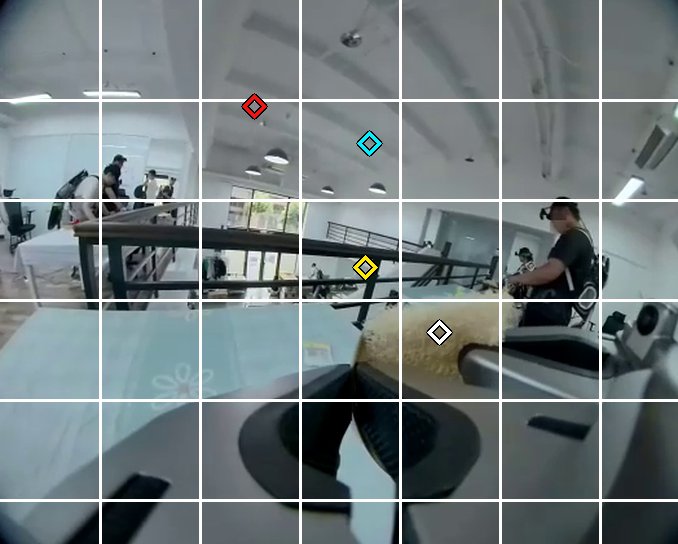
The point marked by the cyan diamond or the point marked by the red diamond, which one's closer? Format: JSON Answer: {"estimate": "point marked by the red diamond"}
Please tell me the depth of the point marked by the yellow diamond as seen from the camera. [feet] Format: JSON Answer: {"estimate_ft": 24}
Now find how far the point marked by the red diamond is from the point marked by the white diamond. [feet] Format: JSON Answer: {"estimate_ft": 18}
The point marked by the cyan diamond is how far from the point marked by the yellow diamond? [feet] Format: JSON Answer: {"estimate_ft": 14}
